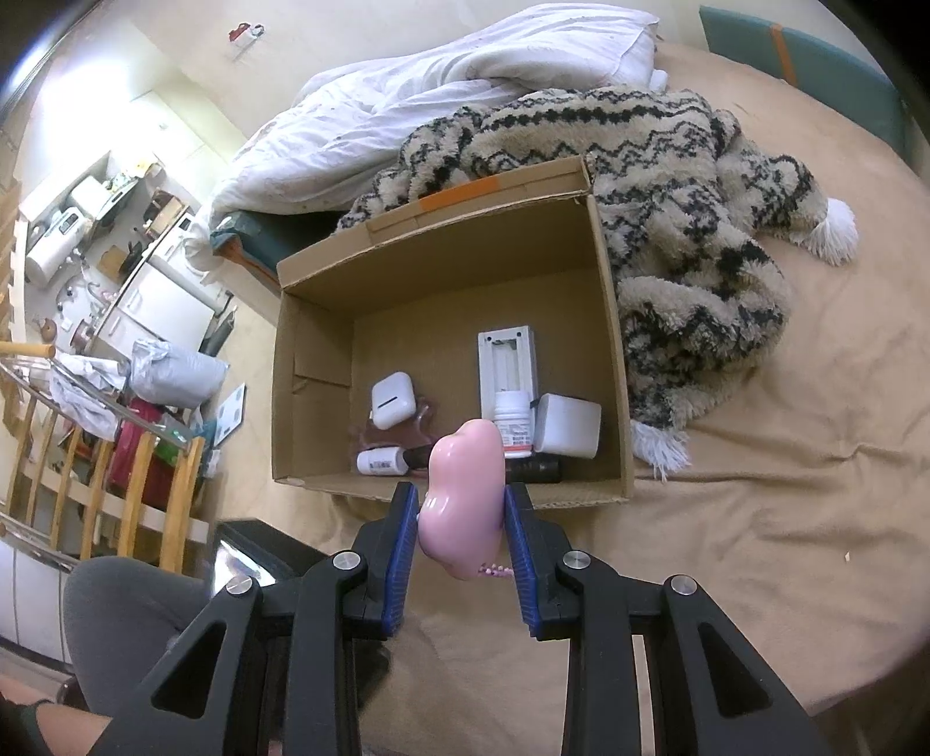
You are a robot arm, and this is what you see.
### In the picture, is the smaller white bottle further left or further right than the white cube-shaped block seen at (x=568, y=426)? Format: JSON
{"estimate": "left"}

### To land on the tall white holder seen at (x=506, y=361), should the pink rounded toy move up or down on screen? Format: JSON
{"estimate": "up"}

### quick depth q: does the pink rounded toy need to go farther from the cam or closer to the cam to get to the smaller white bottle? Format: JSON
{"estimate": "farther"}

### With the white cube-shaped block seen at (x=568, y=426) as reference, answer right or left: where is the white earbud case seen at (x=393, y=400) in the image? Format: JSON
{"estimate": "left"}

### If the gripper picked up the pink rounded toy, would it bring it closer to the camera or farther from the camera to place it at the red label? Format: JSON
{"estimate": "farther"}

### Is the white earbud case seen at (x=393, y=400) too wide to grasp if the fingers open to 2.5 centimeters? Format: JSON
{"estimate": true}

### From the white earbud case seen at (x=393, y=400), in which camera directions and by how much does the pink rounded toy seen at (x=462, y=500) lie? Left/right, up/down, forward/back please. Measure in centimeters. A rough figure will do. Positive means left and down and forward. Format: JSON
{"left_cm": -6, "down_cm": 3, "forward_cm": -20}

